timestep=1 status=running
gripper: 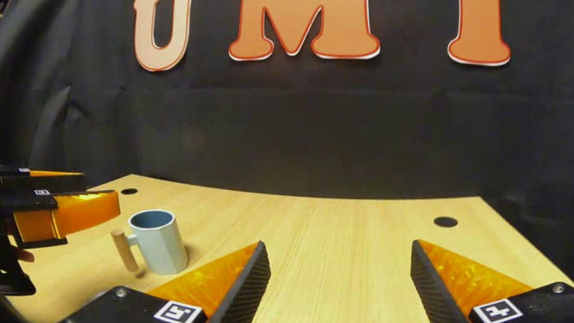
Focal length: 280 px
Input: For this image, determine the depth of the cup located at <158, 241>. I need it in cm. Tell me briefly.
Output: Estimated at 37.3 centimeters.
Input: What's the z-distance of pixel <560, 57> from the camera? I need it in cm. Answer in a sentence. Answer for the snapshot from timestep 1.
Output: It's about 37.0 centimeters away.
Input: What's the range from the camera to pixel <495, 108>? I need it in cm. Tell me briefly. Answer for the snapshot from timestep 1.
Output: Approximately 49.1 centimeters.
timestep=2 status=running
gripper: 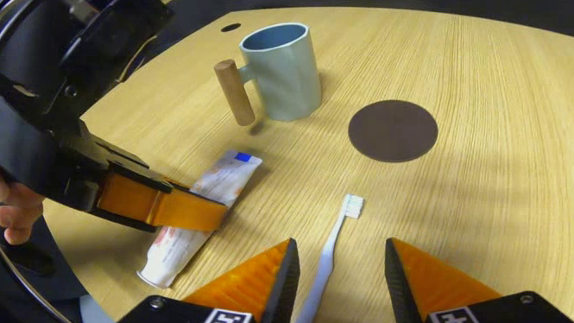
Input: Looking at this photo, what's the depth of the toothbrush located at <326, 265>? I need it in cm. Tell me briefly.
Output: Approximately 19.9 centimeters.
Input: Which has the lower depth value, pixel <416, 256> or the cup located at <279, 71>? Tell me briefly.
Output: Going with pixel <416, 256>.
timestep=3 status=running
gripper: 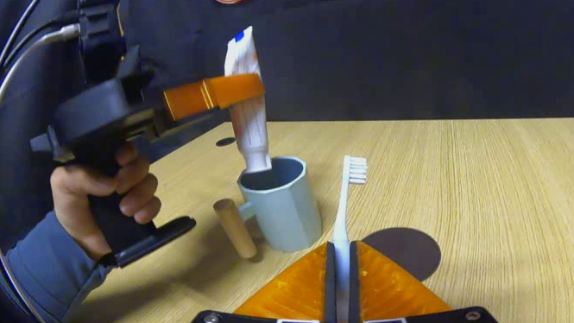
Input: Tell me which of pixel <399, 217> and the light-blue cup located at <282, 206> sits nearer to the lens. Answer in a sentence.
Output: That would be the light-blue cup located at <282, 206>.
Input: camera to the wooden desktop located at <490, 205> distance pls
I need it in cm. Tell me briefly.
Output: 28.4 centimeters or so.
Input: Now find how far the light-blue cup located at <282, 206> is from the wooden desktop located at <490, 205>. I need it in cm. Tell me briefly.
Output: ~26.3 centimeters
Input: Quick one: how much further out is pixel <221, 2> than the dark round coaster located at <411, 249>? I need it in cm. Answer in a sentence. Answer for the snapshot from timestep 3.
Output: It's 34.3 centimeters deeper.
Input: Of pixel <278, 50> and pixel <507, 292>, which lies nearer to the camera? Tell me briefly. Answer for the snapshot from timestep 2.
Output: pixel <507, 292>
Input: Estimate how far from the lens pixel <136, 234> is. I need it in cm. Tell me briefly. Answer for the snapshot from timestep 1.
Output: Approximately 36.0 centimeters.
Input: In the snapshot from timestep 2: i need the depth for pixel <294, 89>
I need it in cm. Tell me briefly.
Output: Roughly 29.6 centimeters from the viewpoint.
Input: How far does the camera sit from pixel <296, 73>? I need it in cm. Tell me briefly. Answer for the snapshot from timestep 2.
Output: 28.1 centimeters, roughly.
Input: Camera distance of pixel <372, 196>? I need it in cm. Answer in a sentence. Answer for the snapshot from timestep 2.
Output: Pixel <372, 196> sits about 23.4 centimeters away.
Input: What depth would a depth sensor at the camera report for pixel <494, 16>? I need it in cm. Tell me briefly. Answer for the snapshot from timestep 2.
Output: Looks like 38.0 centimeters.
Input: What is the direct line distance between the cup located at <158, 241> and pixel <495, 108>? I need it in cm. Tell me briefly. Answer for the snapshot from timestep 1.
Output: Approximately 72.8 centimeters.
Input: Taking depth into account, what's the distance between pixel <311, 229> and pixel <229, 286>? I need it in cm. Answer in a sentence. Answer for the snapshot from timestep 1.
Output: That's roughly 47.2 centimeters.
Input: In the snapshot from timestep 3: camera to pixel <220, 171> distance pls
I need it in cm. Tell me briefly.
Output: Maybe 57.8 centimeters.
